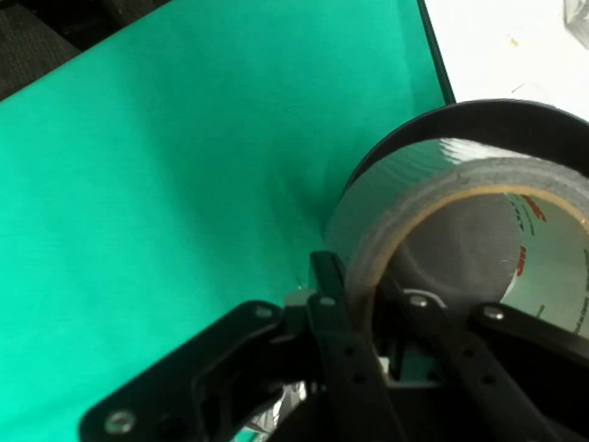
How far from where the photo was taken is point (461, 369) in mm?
94

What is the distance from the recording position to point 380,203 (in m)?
0.144

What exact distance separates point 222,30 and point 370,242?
216mm

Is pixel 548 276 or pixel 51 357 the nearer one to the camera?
pixel 548 276

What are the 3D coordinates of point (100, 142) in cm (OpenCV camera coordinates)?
(-12.8, -5.2, 29.0)

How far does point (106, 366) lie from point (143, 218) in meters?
0.108

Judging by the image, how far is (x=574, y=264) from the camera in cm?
16.5

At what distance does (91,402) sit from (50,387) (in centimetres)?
2.9

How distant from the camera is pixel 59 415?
30.7cm

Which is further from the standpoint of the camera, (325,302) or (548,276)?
(548,276)

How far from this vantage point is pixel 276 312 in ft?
0.394

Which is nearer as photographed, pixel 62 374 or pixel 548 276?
pixel 548 276

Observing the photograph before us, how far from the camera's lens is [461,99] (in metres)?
0.331

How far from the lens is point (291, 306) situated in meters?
0.133

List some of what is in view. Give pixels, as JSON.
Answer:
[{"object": "bowl", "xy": [534, 117]}]

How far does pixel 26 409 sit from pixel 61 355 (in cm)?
4.5

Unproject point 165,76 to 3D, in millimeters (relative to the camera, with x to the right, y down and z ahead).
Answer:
(-85, -95, 293)

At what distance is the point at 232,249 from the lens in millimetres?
316
